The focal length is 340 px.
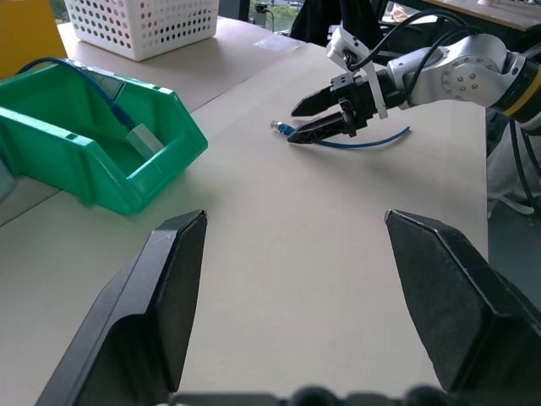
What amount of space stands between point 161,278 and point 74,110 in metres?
0.38

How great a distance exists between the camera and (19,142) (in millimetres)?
288

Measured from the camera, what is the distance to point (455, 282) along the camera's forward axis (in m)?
0.07

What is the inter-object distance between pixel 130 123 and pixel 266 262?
0.20 m

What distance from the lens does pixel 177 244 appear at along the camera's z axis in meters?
0.07

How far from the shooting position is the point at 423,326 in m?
0.08

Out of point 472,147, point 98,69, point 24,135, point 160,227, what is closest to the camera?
point 160,227

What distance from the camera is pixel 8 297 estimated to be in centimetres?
23.9

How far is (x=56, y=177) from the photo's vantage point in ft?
1.00

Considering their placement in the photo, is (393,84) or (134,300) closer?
(134,300)

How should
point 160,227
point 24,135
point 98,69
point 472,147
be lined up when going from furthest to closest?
point 472,147, point 98,69, point 24,135, point 160,227

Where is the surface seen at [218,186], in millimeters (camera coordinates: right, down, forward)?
(-55, -19, 356)

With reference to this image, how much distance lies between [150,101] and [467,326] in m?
0.34

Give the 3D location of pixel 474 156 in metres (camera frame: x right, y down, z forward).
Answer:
(0.287, -0.068, 0.464)

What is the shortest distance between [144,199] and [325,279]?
0.17 meters

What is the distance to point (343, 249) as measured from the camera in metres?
0.31

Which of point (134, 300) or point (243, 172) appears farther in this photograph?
point (243, 172)

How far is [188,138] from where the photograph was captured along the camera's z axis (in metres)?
0.34

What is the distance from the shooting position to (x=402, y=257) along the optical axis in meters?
0.10

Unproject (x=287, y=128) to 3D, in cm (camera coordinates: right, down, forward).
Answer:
(2.3, -10.0, 44.3)

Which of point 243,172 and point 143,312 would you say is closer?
point 143,312

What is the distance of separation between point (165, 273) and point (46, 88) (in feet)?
1.18

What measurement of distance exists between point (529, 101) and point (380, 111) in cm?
15.0
